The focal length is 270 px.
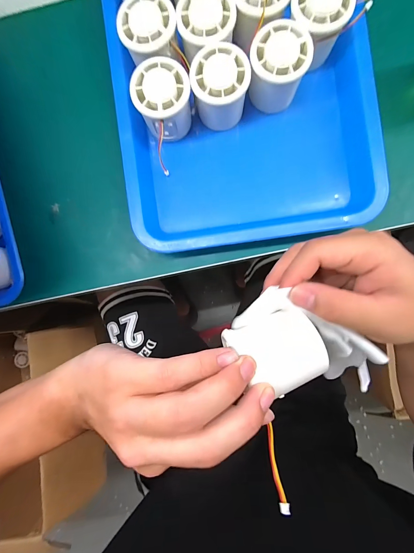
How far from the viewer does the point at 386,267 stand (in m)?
0.17

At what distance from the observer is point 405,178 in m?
0.30

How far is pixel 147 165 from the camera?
30.2 cm

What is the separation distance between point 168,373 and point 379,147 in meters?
0.29

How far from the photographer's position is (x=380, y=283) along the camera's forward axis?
16.9cm

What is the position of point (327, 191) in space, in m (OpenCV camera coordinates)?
(0.137, -0.096, 0.302)

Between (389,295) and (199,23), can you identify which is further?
(199,23)

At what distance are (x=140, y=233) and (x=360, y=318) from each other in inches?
8.47

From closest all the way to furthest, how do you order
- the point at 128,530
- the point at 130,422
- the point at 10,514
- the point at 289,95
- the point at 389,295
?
the point at 130,422 < the point at 389,295 < the point at 128,530 < the point at 289,95 < the point at 10,514

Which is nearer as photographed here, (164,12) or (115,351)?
(115,351)

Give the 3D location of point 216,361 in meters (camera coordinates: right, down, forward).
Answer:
(0.005, 0.049, 0.153)

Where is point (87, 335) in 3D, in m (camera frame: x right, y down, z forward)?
(-0.343, 0.168, 0.762)

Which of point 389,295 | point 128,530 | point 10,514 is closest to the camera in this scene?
point 389,295

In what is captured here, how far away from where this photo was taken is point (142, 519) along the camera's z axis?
25.9 centimetres

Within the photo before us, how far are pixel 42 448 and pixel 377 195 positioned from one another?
362 mm

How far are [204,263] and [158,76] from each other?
7.46 inches

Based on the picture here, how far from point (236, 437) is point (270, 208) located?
0.838 ft

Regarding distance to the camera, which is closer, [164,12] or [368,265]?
[368,265]

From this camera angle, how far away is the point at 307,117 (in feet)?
0.99

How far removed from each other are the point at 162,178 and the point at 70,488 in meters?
0.82

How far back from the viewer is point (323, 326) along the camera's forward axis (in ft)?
0.61

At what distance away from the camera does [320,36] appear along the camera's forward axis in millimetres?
251

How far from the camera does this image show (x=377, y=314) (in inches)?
6.38
